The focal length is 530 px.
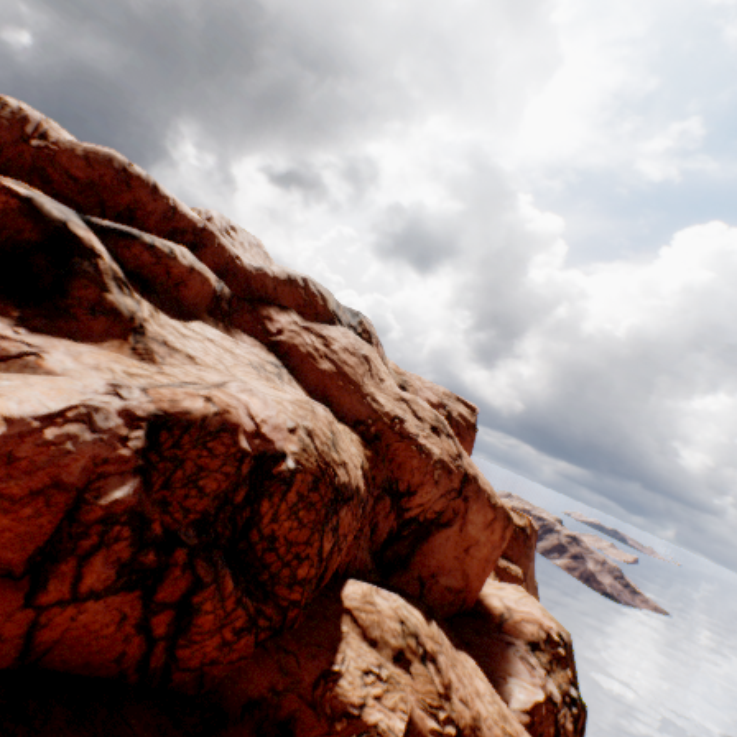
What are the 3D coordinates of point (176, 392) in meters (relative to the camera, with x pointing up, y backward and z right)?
(-0.83, -18.42, -6.85)

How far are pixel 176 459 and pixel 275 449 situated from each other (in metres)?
3.54

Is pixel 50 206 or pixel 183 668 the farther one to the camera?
pixel 50 206

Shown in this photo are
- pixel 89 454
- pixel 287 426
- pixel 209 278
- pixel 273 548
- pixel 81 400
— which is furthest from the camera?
pixel 209 278

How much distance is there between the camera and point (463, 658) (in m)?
27.0

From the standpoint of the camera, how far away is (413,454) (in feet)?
102

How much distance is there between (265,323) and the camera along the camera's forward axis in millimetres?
30780

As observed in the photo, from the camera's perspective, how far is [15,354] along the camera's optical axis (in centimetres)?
1689

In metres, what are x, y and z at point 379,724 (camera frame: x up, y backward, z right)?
(-12.17, -18.74, 0.30)

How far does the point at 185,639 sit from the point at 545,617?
104 ft

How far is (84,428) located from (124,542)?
340 cm

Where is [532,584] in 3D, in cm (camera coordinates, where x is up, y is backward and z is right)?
(-2397, -6109, 1804)

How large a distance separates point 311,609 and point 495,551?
826 inches

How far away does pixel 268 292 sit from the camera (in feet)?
106

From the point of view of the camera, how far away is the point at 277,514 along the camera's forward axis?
60.9ft

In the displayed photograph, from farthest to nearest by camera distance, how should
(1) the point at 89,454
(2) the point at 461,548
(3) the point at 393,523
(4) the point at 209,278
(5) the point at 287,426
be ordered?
(2) the point at 461,548 → (3) the point at 393,523 → (4) the point at 209,278 → (5) the point at 287,426 → (1) the point at 89,454

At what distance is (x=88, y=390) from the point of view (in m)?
16.5

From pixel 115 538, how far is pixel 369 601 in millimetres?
12600

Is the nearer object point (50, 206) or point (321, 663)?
point (321, 663)

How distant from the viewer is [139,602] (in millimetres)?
15146

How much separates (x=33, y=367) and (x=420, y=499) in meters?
21.7

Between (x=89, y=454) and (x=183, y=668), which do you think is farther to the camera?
(x=183, y=668)

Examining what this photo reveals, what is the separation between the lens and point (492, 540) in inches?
1503
